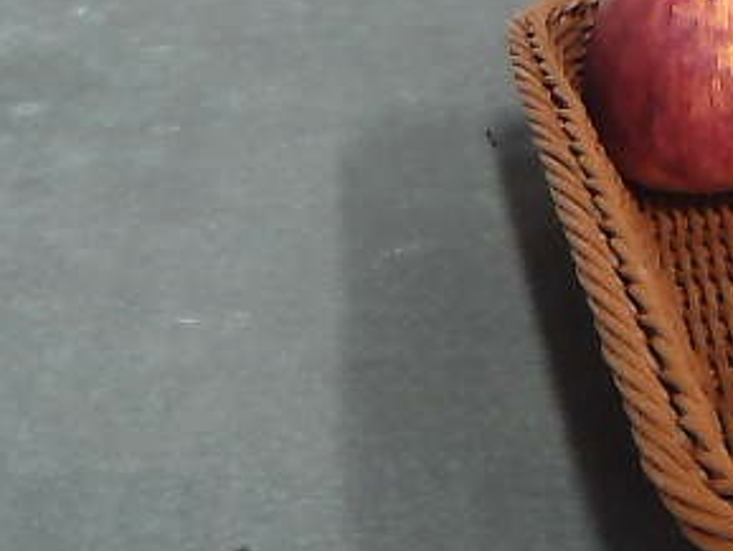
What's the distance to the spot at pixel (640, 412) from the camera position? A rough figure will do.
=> 24 cm
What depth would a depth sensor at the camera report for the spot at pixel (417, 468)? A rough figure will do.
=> 31 cm
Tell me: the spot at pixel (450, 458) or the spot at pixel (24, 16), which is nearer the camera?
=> the spot at pixel (450, 458)
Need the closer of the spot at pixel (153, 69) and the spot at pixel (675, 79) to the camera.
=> the spot at pixel (675, 79)
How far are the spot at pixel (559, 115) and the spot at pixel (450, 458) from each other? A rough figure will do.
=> 11 cm
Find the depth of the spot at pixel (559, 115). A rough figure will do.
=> 35 cm
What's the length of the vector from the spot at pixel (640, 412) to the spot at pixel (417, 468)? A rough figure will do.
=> 8 cm
